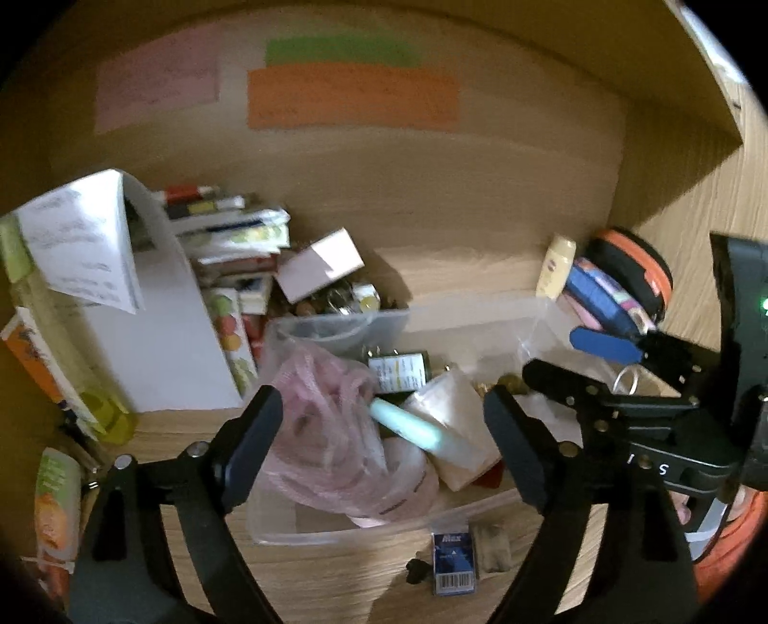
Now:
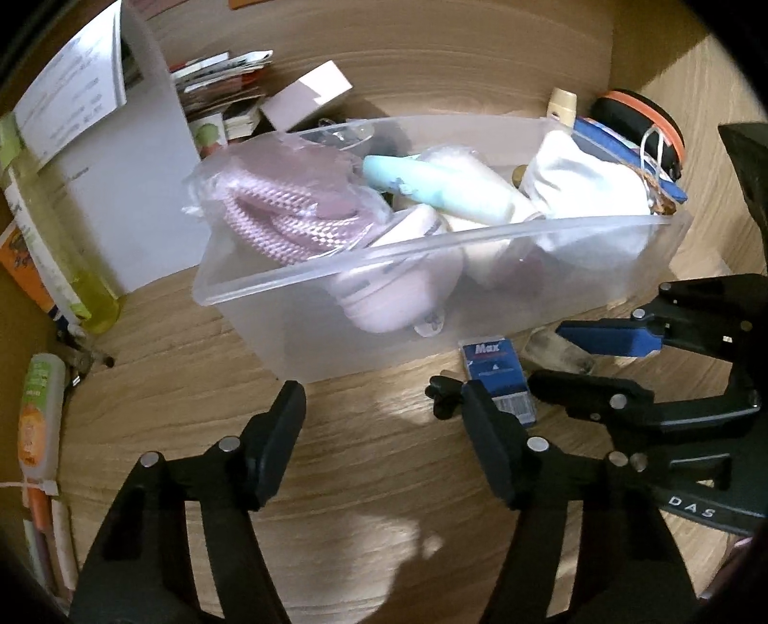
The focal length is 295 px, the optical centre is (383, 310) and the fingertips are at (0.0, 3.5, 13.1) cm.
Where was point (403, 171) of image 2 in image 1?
[402, 423]
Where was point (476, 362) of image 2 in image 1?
[441, 547]
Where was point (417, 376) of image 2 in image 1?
[394, 551]
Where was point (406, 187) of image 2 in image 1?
[403, 435]
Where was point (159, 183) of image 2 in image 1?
[176, 343]
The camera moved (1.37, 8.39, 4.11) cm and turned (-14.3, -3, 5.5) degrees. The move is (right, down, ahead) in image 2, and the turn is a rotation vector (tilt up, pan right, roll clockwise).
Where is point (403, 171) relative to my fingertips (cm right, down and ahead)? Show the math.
Match in image 1: (402, 423)
Lens distortion: too large to triangulate
Depth: about 12.1 cm
Right of the camera: about 0.9 cm
Down from the camera: about -6.2 cm
From the fingertips = (right, down, depth) - fingertips = (0.9, -6.2, 12.1) - (0.0, 3.5, 13.1) = (0.9, -9.7, -1.0) cm
Between the fingers? no
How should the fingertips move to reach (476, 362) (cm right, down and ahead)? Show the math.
Match in image 1: (441, 547)
Lens distortion: too large to triangulate
Depth: about 13.3 cm
Right of the camera: about 4.4 cm
Down from the camera: about 2.4 cm
From the fingertips = (right, down, depth) - fingertips = (4.4, 2.4, 13.3) - (0.0, 3.5, 13.1) = (4.4, -1.1, 0.2) cm
Between the fingers? maybe
